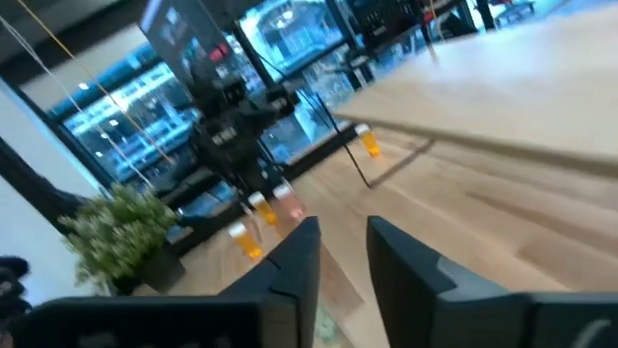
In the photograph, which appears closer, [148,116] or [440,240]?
[440,240]

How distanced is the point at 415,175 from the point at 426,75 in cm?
16.7

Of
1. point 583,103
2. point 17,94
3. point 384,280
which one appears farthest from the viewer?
point 17,94

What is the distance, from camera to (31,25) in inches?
111.63

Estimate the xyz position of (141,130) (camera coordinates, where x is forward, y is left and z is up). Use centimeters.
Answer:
(324.8, 169.0, 43.9)

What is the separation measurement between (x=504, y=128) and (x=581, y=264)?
0.154m

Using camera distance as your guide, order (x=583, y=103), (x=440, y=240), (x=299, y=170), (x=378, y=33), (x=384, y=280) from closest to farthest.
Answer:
1. (x=384, y=280)
2. (x=583, y=103)
3. (x=440, y=240)
4. (x=299, y=170)
5. (x=378, y=33)

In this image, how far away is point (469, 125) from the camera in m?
0.221

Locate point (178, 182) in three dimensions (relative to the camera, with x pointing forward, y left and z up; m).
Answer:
(1.098, 0.443, -0.030)

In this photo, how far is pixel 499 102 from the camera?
0.745ft

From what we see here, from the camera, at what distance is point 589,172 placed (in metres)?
0.143

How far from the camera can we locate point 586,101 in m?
0.173

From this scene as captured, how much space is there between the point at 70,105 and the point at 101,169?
645 mm

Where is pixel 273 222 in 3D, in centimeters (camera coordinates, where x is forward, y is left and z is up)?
(62.1, 6.8, -9.3)

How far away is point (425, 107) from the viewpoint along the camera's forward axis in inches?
11.51

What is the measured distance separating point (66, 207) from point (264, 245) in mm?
378

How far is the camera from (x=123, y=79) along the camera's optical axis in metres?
3.109

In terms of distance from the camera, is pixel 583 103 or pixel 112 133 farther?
pixel 112 133

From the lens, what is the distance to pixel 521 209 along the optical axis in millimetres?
328

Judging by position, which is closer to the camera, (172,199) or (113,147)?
(172,199)

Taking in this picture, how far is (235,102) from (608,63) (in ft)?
1.700

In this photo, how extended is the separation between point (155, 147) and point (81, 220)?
3.028 m

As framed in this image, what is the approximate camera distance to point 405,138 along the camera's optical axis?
623 millimetres
